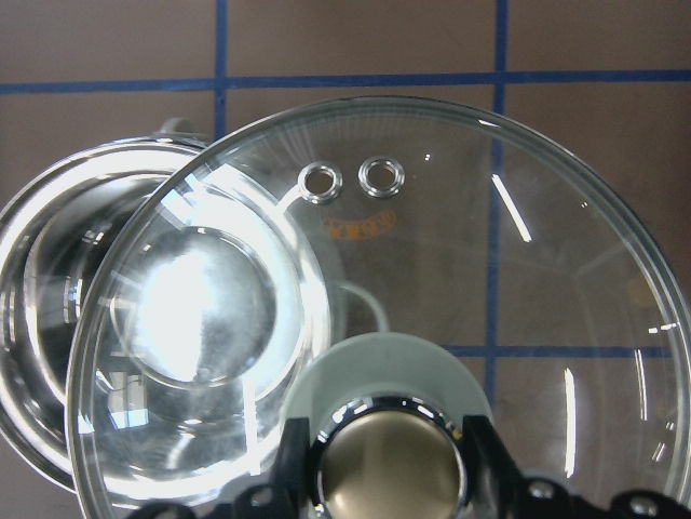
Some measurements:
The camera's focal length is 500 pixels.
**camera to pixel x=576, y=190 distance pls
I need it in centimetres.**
approximately 20.7 centimetres

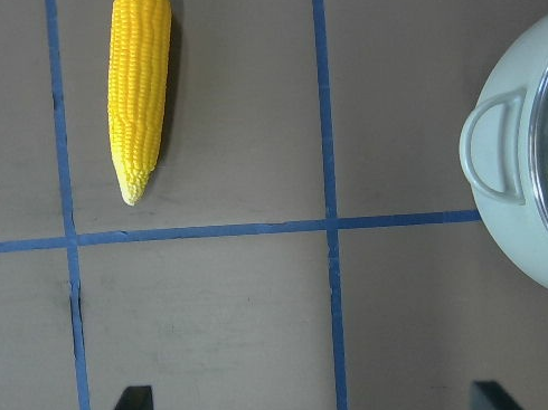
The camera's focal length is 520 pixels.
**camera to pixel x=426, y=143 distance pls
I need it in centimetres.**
approximately 44.7 centimetres

